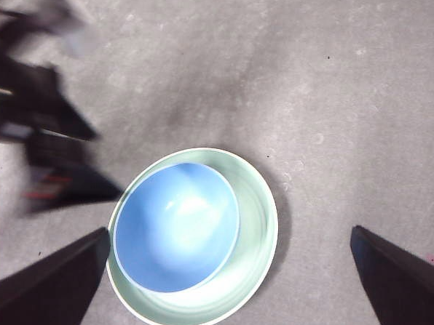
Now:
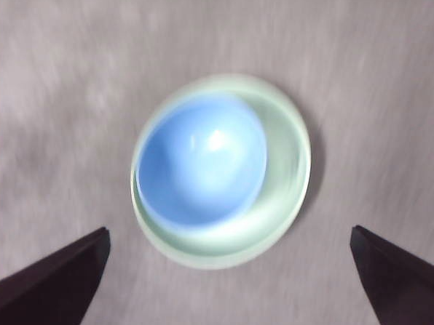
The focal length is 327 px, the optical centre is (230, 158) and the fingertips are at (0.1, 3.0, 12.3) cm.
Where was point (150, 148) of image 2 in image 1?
[128, 211]
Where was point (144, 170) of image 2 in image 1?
[121, 232]
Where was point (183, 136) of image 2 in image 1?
[160, 200]
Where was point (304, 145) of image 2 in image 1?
[272, 209]
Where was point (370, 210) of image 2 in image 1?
[333, 273]
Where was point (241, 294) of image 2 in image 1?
out of view
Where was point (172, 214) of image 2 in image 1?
[146, 277]
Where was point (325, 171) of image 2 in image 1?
[292, 234]
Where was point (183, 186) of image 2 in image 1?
[157, 250]
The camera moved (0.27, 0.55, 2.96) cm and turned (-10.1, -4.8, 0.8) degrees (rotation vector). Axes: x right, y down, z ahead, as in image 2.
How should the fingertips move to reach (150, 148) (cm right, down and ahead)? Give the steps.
In image 1: (128, 211)
Lens distortion: small
Corrected for the turn = (128, 211) rotated by (10.1, 4.8, -0.8) degrees = (159, 154)
Shift in x = 159 - 150 = 9 px, too small to triangulate
Estimated depth ≈ 34.9 cm
Right of the camera = (x - centre x) × depth / focal length = (150 - 230) × 34.9 / 327 = -8.5 cm
Down from the camera = (y - centre y) × depth / focal length = (148 - 158) × 34.9 / 327 = -1.1 cm
From the fingertips = (right, down, depth) - fingertips = (-8.5, -1.1, 34.9) - (0.1, 3.0, 12.3) = (-8.6, -4.1, 22.6) cm
Between the fingers? no
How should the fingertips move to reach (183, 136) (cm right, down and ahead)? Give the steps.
In image 1: (160, 200)
Lens distortion: small
Corrected for the turn = (160, 200) rotated by (10.1, 4.8, -0.8) degrees = (189, 143)
Shift in y = 143 - 136 = 7 px, too small to triangulate
Estimated depth ≈ 36.9 cm
Right of the camera = (x - centre x) × depth / focal length = (183 - 230) × 36.9 / 327 = -5.3 cm
Down from the camera = (y - centre y) × depth / focal length = (136 - 158) × 36.9 / 327 = -2.5 cm
From the fingertips = (right, down, depth) - fingertips = (-5.3, -2.5, 36.9) - (0.1, 3.0, 12.3) = (-5.4, -5.5, 24.6) cm
Between the fingers? no
